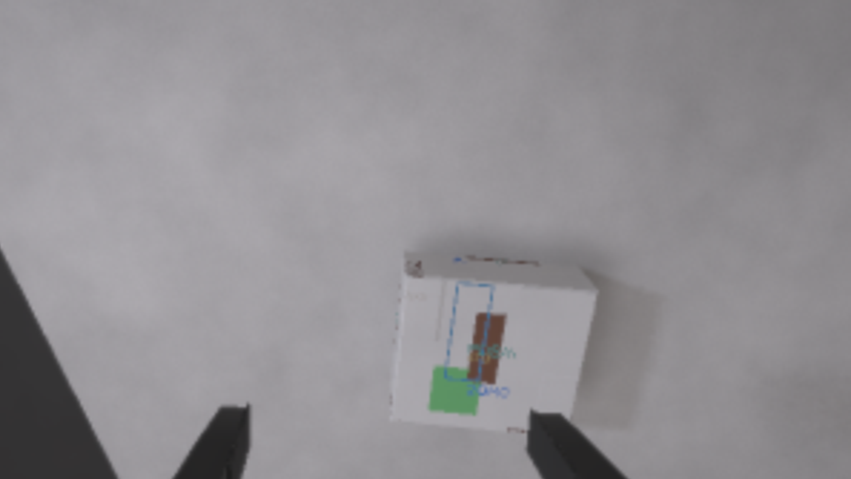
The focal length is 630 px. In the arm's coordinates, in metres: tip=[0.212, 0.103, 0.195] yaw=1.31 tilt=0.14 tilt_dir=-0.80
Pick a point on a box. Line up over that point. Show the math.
Box: pixel (488, 342)
Spot straight below the gripper: (387, 222)
Error right in the image: about 0.036 m
Error up in the image: about -0.034 m
Image right, in the arm's axes = (cos(yaw), sin(yaw)) = (cos(1.31), sin(1.31)) = (0.258, 0.966)
Image up, in the arm's axes = (-sin(yaw), cos(yaw)) = (-0.966, 0.258)
Move = error right * image right + error up * image up = 0.036 * (0.258, 0.966) + (-0.034) * (-0.966, 0.258) = (0.042, 0.026) m
New position = tip + move = (0.212, 0.103) + (0.042, 0.026) = (0.254, 0.129) m
Length of the move = sqrt(0.042^2 + 0.026^2) = 0.049 m
Lined up before the move (within 0.02 m)? 0.049 >= 0.02, so no
